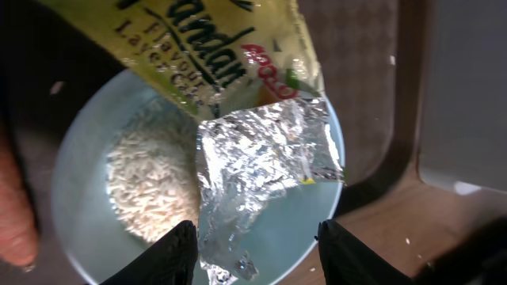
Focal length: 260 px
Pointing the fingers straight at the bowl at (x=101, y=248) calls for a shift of 6 centimetres left and 1 centimetre down.
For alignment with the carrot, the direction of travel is left.
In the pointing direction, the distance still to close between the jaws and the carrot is 1 centimetre.
